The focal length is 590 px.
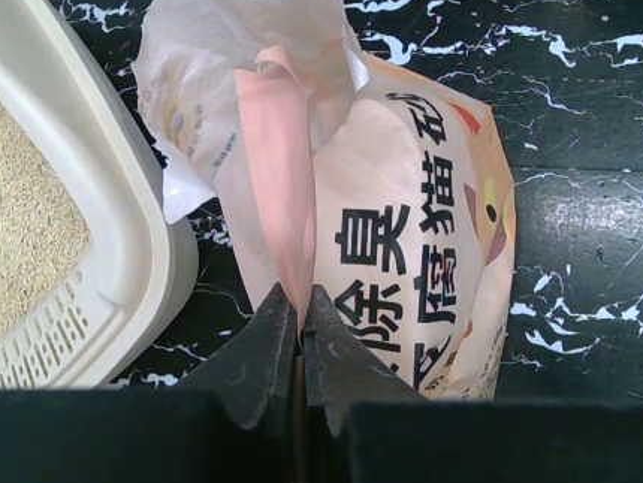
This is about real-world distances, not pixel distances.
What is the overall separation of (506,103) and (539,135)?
29 millimetres

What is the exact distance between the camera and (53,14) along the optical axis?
1.335ft

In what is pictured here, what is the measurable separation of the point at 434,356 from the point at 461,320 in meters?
0.021

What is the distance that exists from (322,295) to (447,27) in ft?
0.997

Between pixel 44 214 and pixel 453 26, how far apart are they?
1.175 ft

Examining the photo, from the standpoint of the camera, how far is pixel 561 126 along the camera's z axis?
0.352 m

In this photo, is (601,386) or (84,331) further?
(84,331)

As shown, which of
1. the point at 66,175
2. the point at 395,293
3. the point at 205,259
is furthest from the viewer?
the point at 205,259

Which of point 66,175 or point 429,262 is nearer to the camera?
point 429,262

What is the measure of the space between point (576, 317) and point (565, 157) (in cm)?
9.5

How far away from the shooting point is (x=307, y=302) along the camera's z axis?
0.423 ft

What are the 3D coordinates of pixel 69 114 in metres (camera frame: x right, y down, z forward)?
(-0.160, -0.081, 0.363)

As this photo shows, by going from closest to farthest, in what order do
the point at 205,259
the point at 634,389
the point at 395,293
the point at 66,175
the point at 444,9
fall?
the point at 395,293
the point at 634,389
the point at 66,175
the point at 444,9
the point at 205,259

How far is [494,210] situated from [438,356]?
0.082 metres

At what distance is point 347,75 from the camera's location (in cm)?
19.3

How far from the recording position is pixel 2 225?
19.57 inches

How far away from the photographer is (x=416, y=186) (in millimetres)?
187

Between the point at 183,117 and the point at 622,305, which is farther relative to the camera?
the point at 622,305

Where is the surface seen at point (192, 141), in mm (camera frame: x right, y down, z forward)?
(-42, -33, 188)

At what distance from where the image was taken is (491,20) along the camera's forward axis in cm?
37.2

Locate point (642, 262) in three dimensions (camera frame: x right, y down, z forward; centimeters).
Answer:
(18.1, 1.2, 33.2)

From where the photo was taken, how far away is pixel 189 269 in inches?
15.80

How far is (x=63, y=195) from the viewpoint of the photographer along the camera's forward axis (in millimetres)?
484
